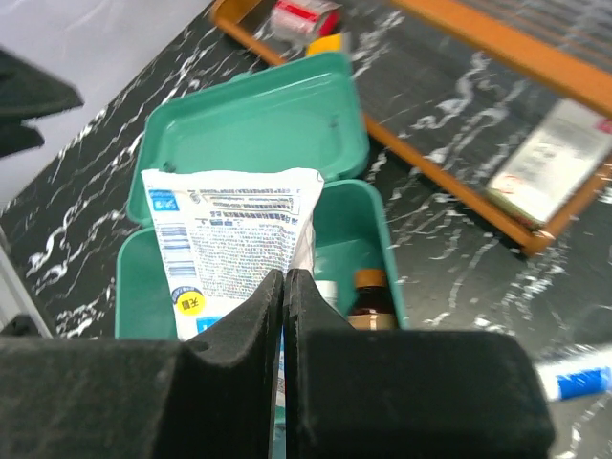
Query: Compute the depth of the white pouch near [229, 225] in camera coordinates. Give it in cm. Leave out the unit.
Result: 15.6
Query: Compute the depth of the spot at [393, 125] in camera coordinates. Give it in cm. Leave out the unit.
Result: 41.7
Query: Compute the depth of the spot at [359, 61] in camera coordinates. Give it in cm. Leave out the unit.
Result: 45.5
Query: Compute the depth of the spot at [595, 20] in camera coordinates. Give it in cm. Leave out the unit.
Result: 38.9
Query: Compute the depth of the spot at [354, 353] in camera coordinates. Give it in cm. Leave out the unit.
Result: 3.3
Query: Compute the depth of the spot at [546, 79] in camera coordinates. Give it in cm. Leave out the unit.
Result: 22.5
